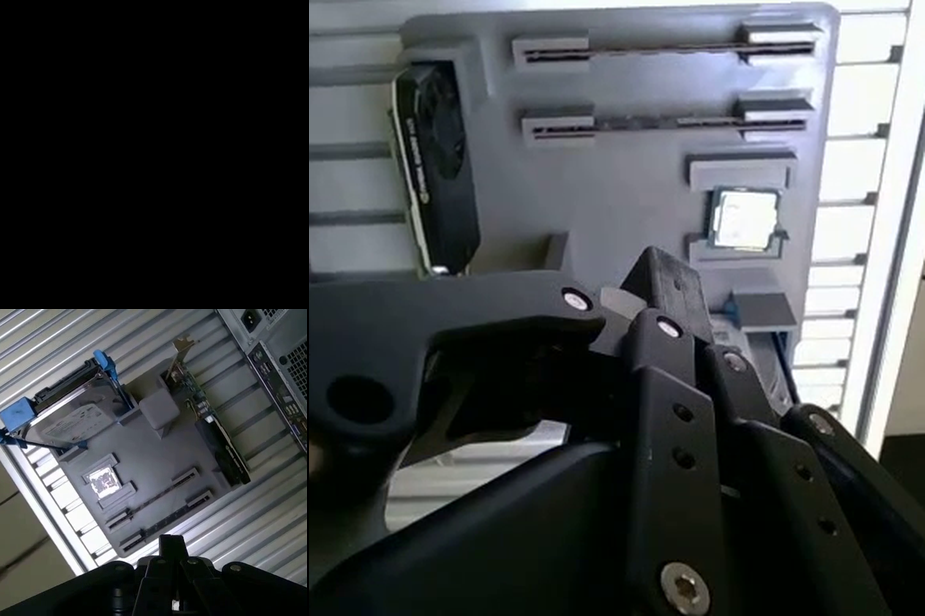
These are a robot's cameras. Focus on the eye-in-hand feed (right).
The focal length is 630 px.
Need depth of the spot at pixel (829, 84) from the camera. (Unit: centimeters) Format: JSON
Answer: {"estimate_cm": 31.5}
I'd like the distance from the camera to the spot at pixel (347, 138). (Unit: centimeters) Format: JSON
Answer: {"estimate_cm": 34.0}
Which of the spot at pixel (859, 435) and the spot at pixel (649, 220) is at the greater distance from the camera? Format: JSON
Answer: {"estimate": "spot at pixel (859, 435)"}
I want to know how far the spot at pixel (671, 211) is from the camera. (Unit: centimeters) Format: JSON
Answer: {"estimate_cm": 35.1}
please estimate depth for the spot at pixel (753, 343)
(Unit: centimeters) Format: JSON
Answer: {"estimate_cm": 35.4}
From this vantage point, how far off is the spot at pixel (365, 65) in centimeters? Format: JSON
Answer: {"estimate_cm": 32.0}
